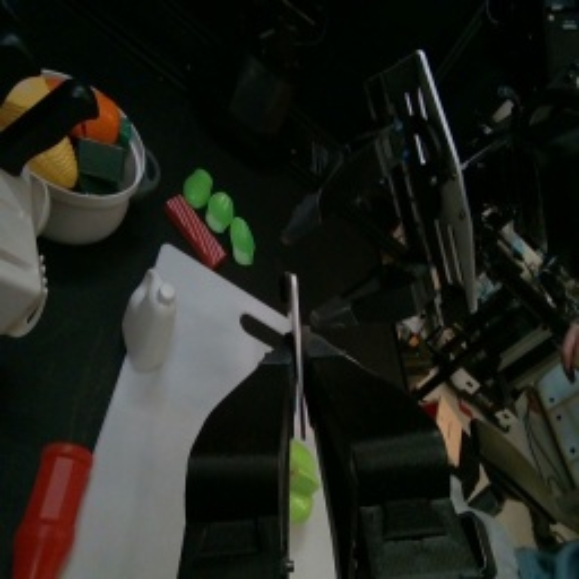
How far is point (202, 274) from point (30, 408)? In m, please. Roughly is fine. Leave out the unit. -> 0.18
Judging by depth only, is point (30, 408) nearer to the viewer than point (202, 274)? True or false? -> true
Seen from the camera, which is farther off, point (541, 356) or point (35, 403)? -> point (541, 356)
